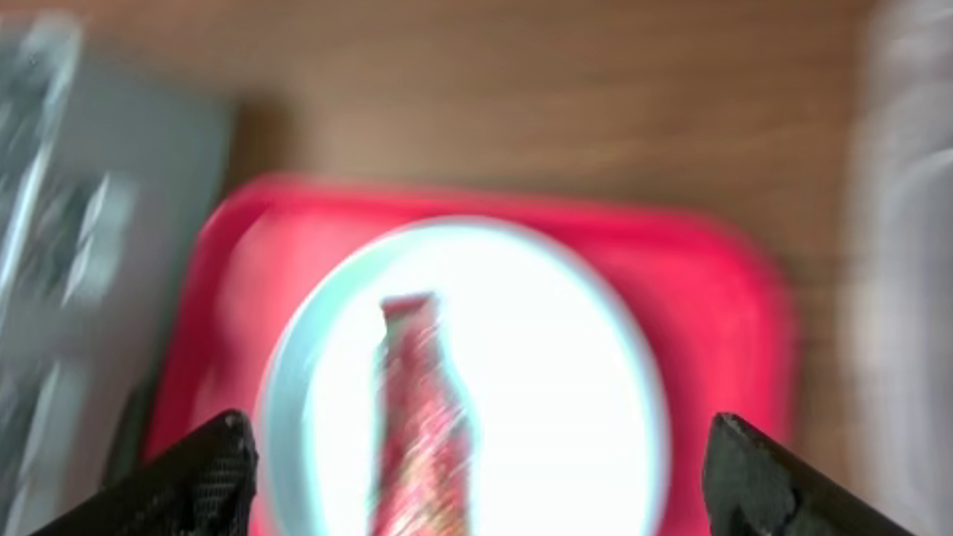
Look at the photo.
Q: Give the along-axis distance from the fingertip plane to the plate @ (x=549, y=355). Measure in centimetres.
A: about 15.6 cm
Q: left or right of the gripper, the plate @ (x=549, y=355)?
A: right
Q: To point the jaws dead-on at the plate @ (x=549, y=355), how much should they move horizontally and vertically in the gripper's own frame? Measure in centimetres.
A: right: 3.0 cm and down: 10.4 cm
